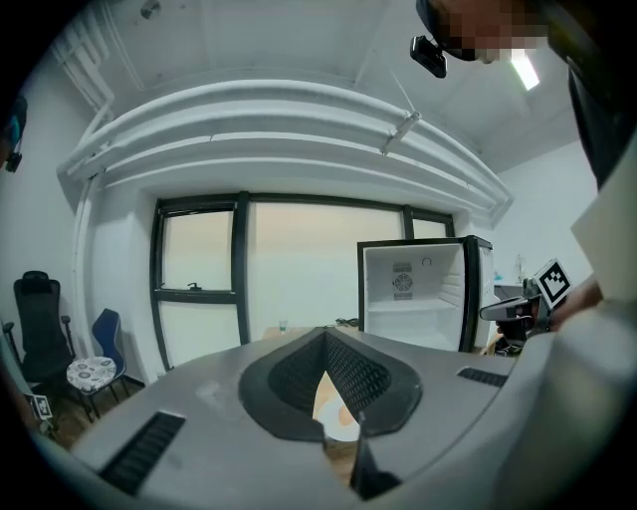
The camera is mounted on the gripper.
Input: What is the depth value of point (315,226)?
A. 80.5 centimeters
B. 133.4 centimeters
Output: B. 133.4 centimeters
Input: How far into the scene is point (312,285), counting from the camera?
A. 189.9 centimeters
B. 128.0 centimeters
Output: B. 128.0 centimeters
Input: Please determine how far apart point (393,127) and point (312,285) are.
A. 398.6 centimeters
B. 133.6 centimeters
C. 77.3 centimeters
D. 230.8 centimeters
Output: B. 133.6 centimeters
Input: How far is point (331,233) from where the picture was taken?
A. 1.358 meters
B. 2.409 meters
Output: A. 1.358 meters
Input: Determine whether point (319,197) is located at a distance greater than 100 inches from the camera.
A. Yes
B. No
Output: B. No
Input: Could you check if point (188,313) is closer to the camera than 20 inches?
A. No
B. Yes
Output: A. No
